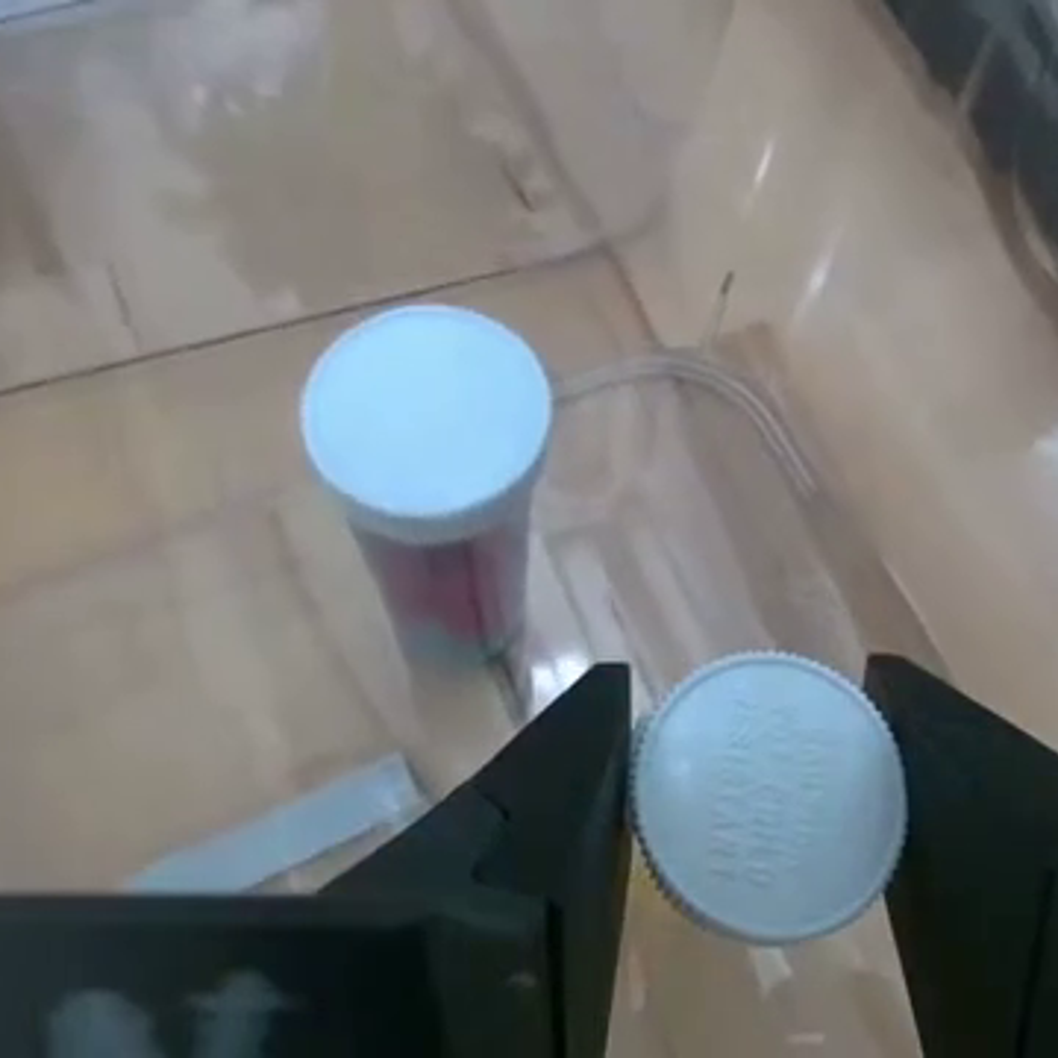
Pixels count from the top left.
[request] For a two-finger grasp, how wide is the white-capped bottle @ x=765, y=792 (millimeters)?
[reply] 24 mm.
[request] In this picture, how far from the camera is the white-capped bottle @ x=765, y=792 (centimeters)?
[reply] 8.4 cm.
